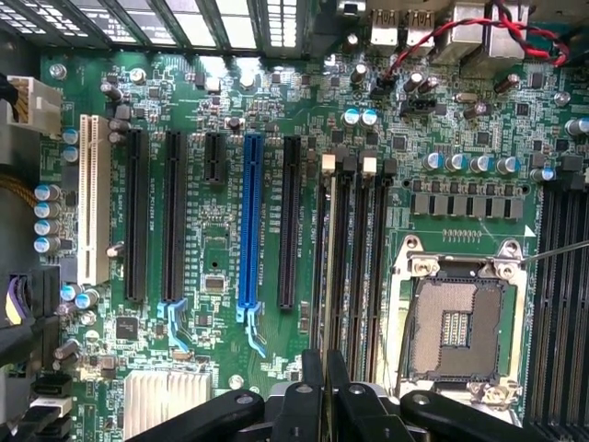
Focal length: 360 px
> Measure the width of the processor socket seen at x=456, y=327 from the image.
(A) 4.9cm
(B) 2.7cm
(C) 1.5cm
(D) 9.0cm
(A)
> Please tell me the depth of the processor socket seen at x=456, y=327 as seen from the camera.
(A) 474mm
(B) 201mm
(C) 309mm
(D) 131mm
(B)
